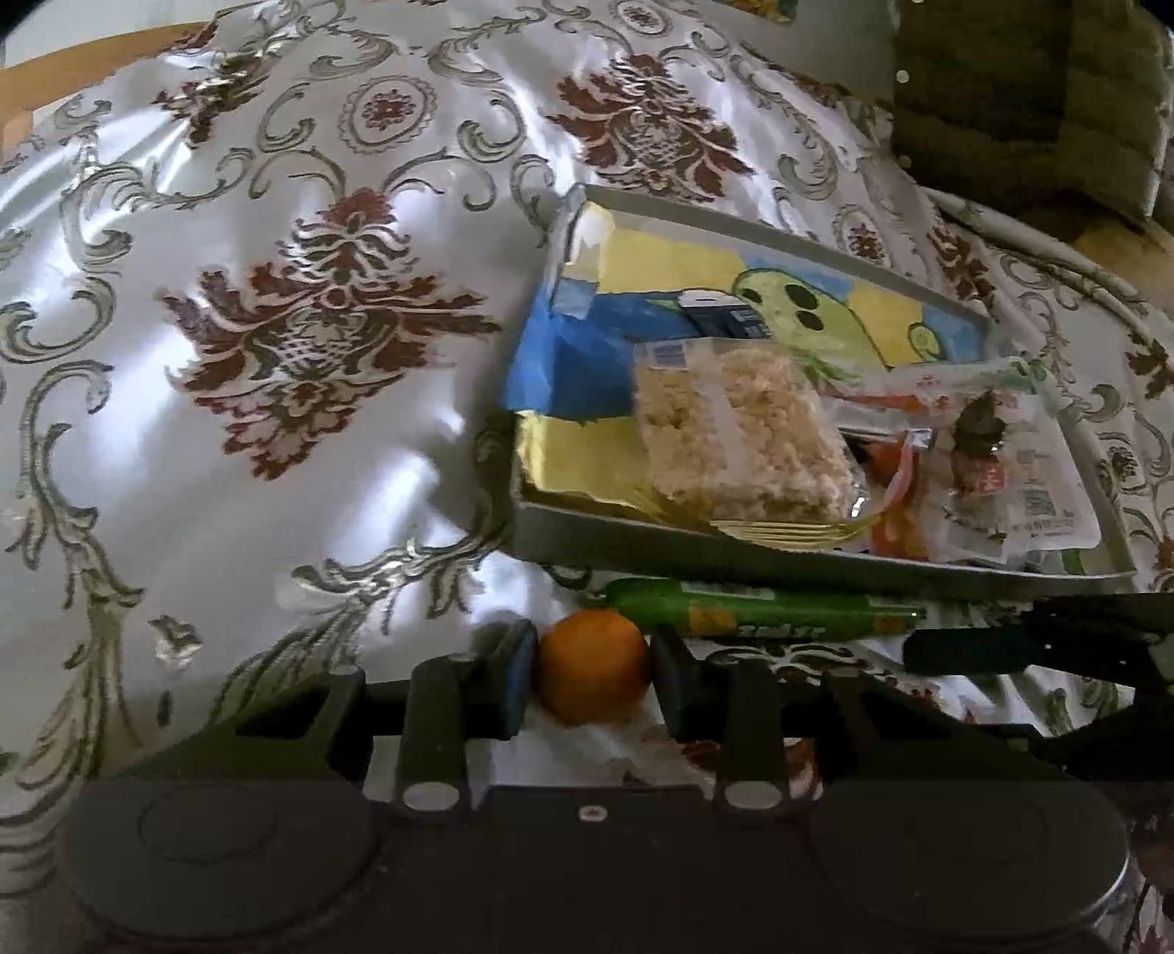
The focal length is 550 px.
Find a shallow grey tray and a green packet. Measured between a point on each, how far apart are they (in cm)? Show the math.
Shallow grey tray: at (552, 531), depth ≈ 17.2 cm
Green packet: at (706, 610), depth ≈ 17.8 cm
Gap across the image ≈ 5.7 cm
Depth gap = 17.8 − 17.2 = 0.6 cm
Total distance = √(gap across the image² + depth gap²) = √(5.7² + 0.6²) = 5.7 cm
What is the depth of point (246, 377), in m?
0.185
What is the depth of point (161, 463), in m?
0.143
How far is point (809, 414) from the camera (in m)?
0.197
